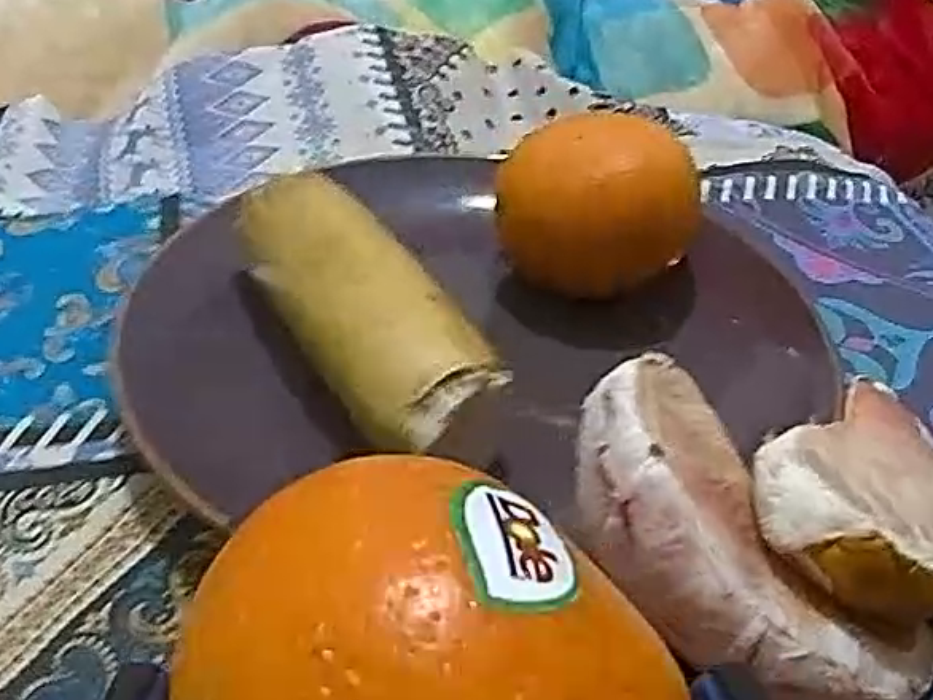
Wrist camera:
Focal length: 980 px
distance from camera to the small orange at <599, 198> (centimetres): 26.6
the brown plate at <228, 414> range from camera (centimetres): 24.1
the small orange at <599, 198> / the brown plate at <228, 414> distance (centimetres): 11.7
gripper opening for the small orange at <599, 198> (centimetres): 5.9
